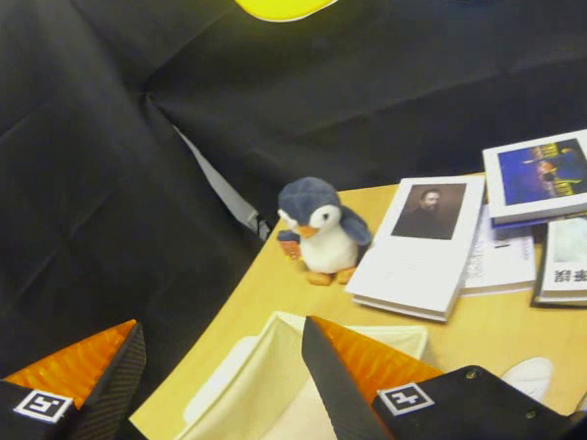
Depth comparison between the penguin plush @ (320,227) and the storage box @ (271,421): which is farther? Tell me briefly.
I think the penguin plush.
If you stretched a string from the point at (187,272) straight to the point at (233,54), how long would it be? Roughly is fine. Tell me briefly.
Straight line: 0.76 m.
What's the z-distance of the point at (150,169) from the camera? Roughly is fine. Tell me briefly.
Roughly 0.92 m from the viewpoint.
Given the point at (187,272) and the point at (473,53), return the one farther from the camera. Tell me briefly.
The point at (187,272) lies farther out.
What's the camera depth reading for the point at (85,94)? Roughly is fine. Tell me briefly.
Maybe 0.75 m.
